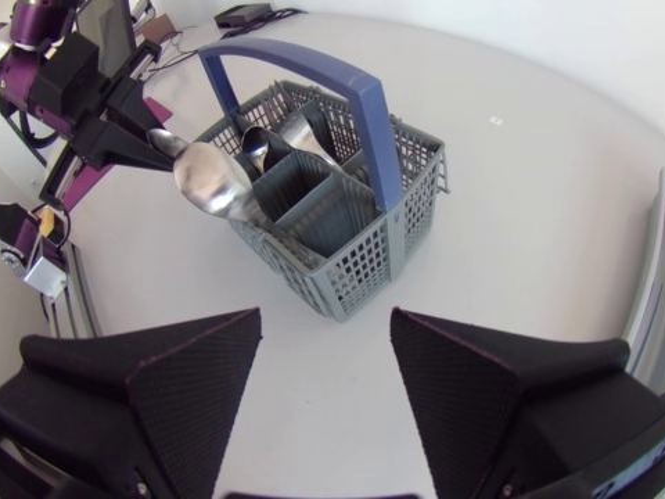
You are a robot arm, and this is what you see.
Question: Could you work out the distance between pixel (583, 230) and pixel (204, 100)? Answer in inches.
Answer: 28.7 inches

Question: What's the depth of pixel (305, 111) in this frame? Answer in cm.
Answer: 30.5 centimeters

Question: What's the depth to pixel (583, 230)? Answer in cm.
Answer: 28.2 centimeters

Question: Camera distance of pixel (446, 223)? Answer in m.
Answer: 0.327 meters

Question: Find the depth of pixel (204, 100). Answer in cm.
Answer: 60.0 centimeters

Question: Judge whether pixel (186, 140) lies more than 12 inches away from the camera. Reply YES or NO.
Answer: YES

